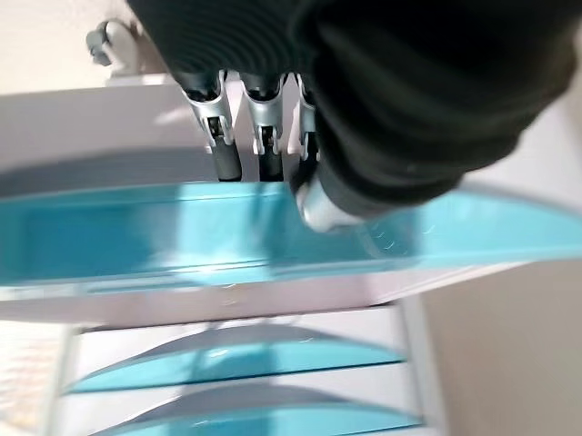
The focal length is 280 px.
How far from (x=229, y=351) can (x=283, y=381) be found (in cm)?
6.8

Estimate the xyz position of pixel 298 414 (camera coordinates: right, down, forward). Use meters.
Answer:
(0.013, 0.183, 0.294)

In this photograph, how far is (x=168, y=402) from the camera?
298mm

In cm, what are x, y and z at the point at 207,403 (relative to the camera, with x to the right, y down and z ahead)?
(-8.3, 17.3, 29.6)

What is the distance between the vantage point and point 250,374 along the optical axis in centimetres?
30.6

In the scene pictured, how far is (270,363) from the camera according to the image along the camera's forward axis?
31.1 centimetres

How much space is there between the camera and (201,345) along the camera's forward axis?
0.32 metres

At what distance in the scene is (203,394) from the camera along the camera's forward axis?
299mm

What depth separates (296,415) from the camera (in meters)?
0.29

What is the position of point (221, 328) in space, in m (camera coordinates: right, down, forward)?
(-0.078, 0.106, 0.334)

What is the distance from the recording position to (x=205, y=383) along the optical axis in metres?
0.30

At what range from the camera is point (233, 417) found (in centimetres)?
29.3

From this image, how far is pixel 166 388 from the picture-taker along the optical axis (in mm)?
302

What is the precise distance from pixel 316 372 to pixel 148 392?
7.14 inches
